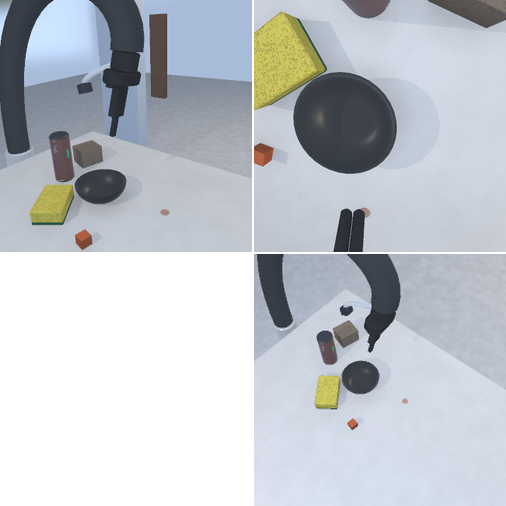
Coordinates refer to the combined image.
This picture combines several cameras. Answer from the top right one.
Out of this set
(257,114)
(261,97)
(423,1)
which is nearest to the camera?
(423,1)

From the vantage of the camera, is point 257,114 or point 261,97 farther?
point 257,114

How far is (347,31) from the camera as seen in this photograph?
22.2 centimetres

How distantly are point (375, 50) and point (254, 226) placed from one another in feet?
1.310

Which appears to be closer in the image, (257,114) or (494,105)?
(494,105)

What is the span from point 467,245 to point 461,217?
54mm

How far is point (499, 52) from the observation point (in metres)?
0.212

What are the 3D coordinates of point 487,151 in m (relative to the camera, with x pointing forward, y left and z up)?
(0.250, -0.140, -0.033)

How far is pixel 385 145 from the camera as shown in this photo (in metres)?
0.233

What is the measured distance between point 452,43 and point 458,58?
0.018 metres

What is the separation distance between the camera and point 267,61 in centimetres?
20.9

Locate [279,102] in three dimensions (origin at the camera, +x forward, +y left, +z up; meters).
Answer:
(0.262, 0.147, 0.033)

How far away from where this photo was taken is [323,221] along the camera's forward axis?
1.067 ft

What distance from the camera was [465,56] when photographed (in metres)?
0.217

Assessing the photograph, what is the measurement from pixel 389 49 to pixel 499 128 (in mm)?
169

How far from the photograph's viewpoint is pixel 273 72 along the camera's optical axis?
0.212 m

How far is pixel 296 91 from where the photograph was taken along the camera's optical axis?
25.3cm
